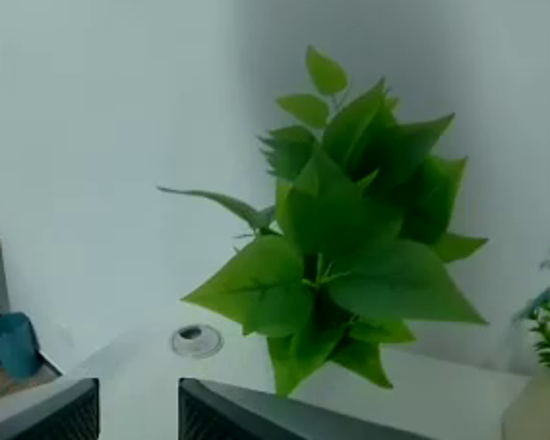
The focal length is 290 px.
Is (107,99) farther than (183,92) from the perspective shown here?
Yes

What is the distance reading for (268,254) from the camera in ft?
0.595

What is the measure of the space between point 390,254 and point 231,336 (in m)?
0.245

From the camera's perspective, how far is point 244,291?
6.74 inches

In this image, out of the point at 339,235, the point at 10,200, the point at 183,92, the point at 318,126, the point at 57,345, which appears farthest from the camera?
the point at 57,345

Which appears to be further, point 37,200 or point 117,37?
point 37,200

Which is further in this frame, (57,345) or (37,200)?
(57,345)

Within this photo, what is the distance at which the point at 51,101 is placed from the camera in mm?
501

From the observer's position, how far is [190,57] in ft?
1.231

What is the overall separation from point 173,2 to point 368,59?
10.77 inches

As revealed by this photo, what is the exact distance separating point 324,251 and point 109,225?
1.608ft

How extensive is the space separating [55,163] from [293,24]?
23.26 inches

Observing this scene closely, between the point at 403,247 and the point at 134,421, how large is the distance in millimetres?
260

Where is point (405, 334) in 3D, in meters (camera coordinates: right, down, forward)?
(0.077, 0.061, 0.169)

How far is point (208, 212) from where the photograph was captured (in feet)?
1.437

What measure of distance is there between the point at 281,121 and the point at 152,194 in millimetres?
252

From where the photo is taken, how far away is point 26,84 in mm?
516

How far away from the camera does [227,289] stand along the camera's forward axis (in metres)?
0.167

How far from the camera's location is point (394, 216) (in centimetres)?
21.5

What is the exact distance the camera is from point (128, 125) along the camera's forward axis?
1.461 feet

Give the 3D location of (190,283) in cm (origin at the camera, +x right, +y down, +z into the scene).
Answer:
(-14.1, 11.2, 49.1)

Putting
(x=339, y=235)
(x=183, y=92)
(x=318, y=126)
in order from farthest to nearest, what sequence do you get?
(x=183, y=92) → (x=318, y=126) → (x=339, y=235)

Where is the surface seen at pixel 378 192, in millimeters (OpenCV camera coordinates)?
(74, -19, 224)
